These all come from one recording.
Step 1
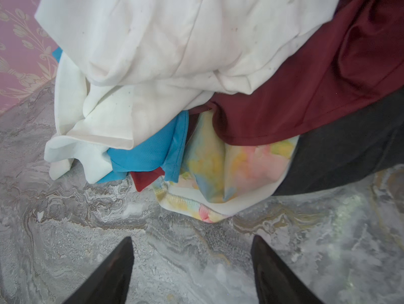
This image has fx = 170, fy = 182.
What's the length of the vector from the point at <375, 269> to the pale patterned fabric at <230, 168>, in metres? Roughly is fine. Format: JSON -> {"result_m": 0.13}
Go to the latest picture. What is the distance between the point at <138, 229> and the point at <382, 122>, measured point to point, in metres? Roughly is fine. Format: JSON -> {"result_m": 0.26}
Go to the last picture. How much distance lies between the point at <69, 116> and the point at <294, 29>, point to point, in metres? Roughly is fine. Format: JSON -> {"result_m": 0.23}
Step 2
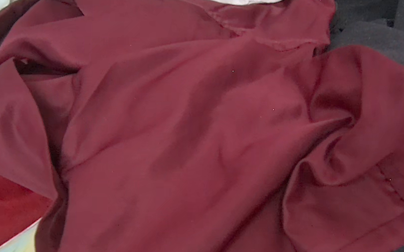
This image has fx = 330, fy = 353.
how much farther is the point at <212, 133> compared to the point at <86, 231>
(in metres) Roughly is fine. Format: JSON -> {"result_m": 0.03}
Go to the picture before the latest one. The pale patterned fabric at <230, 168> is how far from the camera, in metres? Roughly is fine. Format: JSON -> {"result_m": 0.14}
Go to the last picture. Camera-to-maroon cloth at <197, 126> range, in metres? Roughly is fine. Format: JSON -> {"result_m": 0.18}
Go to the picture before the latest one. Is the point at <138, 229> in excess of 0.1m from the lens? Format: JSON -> {"result": true}
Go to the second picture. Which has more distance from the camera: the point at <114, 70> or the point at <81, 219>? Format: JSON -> {"result": "point at <114, 70>"}
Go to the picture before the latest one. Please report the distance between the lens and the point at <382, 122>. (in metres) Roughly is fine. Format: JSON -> {"result_m": 0.13}
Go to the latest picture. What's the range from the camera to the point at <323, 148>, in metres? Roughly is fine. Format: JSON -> {"result_m": 0.15}
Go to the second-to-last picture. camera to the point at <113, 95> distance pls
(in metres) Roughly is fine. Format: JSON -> {"result_m": 0.16}
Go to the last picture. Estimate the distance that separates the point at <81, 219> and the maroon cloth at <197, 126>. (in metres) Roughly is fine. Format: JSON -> {"result_m": 0.07}
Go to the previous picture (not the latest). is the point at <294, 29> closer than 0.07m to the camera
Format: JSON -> {"result": false}
